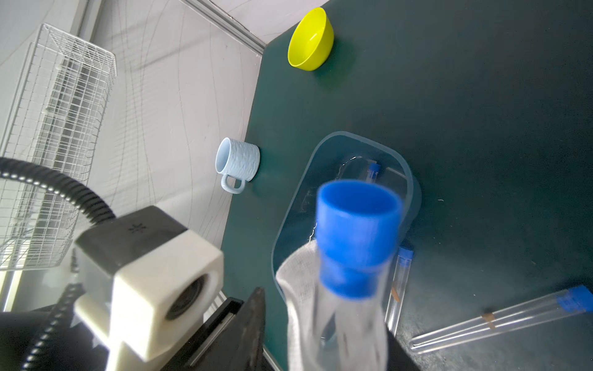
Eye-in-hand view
### How far in the gripper's pointing direction does the test tube seen at 404,254 lie beyond the fingertips? A rough figure will do. Say it as you would aloud.
thirteen centimetres

### Does the end effector need a leftward or rightward shift to align with the test tube seen at 404,254?
right

